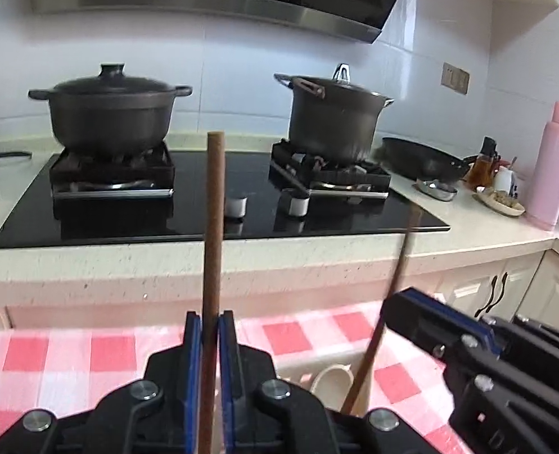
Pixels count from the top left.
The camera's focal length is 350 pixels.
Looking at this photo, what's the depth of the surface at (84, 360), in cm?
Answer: It's roughly 33.7 cm from the lens.
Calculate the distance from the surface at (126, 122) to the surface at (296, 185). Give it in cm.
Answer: Estimated: 35.6 cm.
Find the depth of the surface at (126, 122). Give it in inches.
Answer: The depth is 19.2 in.
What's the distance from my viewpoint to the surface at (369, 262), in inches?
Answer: Close to 19.1 in.
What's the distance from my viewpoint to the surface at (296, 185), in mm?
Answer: That's 707 mm.
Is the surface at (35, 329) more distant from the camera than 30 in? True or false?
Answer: False
